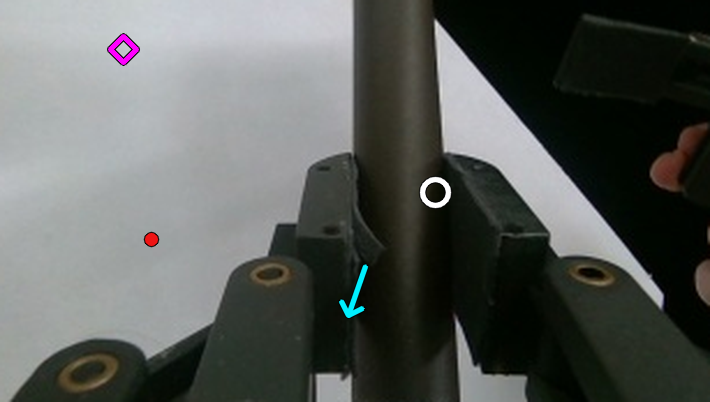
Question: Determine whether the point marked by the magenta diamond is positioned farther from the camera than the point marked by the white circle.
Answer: Yes

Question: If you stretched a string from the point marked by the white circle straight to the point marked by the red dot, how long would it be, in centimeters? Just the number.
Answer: 10.0

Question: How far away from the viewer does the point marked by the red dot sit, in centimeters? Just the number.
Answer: 15.3

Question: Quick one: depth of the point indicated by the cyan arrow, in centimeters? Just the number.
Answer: 7.6

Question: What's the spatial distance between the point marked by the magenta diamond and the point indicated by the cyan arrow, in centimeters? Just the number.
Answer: 15.9

